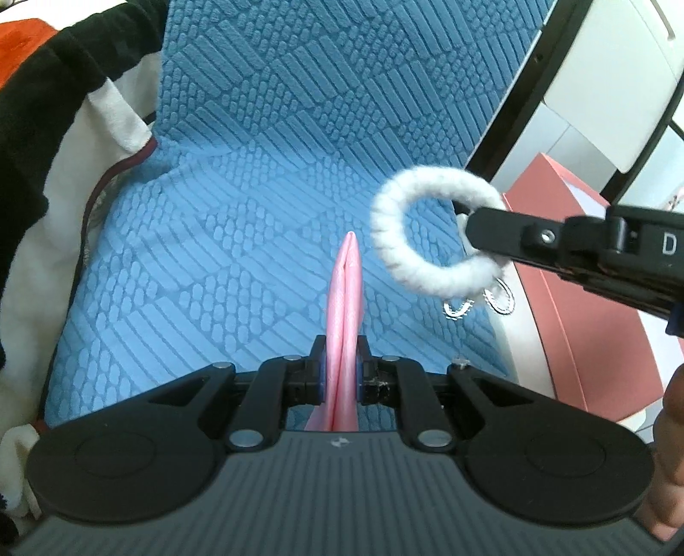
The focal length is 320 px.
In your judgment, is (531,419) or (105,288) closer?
(531,419)

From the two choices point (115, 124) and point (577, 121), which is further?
point (577, 121)

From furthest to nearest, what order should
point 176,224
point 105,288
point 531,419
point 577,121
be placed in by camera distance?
point 577,121, point 176,224, point 105,288, point 531,419

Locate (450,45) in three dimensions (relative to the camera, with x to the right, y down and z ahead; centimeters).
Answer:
(11.5, -25.3, 26.2)

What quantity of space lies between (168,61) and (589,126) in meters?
0.56

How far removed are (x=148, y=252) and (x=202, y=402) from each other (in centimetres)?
18.8

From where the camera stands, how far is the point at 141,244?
212 mm

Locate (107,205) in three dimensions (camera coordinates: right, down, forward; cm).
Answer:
(-20.2, -6.6, 21.6)

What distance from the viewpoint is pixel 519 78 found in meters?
0.31

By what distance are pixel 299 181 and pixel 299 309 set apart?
0.16m

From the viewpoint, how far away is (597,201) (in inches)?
17.48

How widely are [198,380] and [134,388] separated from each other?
0.11 meters

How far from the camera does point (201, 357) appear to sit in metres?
0.18

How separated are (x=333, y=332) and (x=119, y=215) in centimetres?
21.3

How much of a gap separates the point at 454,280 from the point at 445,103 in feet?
0.92

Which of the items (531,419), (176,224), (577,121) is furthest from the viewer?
(577,121)

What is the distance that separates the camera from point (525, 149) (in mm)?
742

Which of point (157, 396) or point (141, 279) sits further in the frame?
point (141, 279)

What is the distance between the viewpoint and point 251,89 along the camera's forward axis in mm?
291

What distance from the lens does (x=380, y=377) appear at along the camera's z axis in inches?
4.13

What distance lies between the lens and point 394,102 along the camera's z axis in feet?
1.05

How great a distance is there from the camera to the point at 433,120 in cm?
33.9

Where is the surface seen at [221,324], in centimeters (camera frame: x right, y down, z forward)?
(-8.1, 2.8, 20.3)
